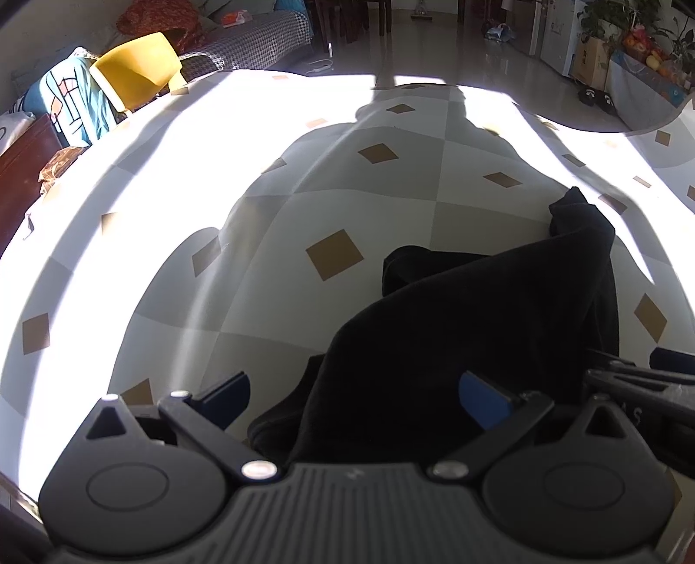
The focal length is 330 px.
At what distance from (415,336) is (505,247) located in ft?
0.557

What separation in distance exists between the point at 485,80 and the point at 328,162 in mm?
1718

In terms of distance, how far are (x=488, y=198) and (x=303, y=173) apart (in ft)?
0.782

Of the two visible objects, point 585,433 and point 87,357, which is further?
point 87,357

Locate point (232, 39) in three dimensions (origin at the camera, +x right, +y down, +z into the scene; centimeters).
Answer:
(-47.7, -101.2, 88.1)

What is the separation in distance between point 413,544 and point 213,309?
29.4 centimetres

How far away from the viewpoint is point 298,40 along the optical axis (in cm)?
138.1

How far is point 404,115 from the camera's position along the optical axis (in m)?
0.484

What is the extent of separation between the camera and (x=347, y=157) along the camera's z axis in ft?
1.308

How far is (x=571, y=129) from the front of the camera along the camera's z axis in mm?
579

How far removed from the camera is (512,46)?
2092mm

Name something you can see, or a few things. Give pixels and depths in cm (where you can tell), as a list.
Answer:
- checked sofa (260, 39): 104.5 cm
- teal cloth (65, 100)
- black garment (499, 329): 18.0 cm
- yellow chair (134, 65): 47.1 cm

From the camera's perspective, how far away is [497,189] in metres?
0.351

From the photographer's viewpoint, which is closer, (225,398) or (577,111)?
(225,398)

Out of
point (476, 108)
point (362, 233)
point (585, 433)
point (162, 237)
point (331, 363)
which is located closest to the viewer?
point (585, 433)

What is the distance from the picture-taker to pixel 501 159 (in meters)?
0.420

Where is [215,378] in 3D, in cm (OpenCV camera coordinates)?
(-11.7, 6.5, 24.8)

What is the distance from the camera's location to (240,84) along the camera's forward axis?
1.970 feet
